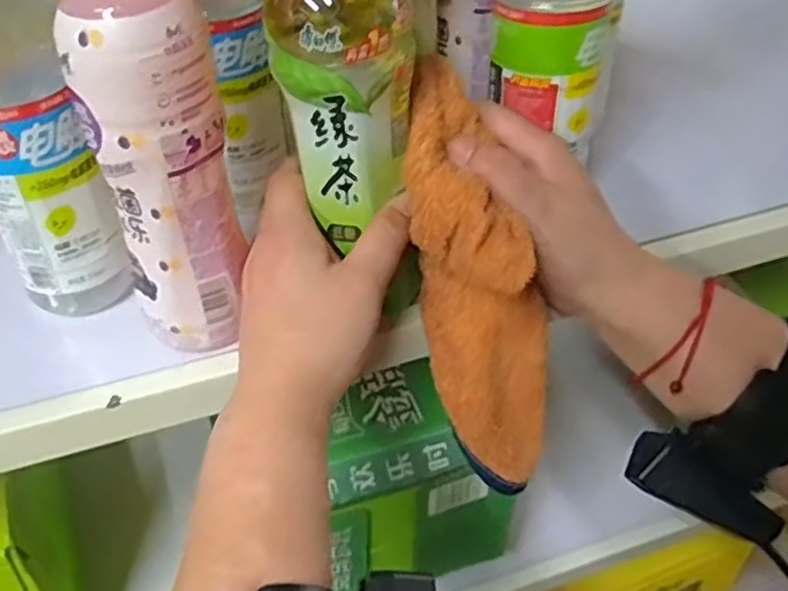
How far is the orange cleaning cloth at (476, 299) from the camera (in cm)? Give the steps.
Edge pixels: (443, 56), (507, 492)
Real span ≈ 22.1 cm
Apparent span = √((507 − 443)² + (492 − 56)²) = 441 px
Focal length ≈ 720 px
Depth = focal length × real span ÷ apparent span = 720 × 22.1 ÷ 441 = 36.1 cm
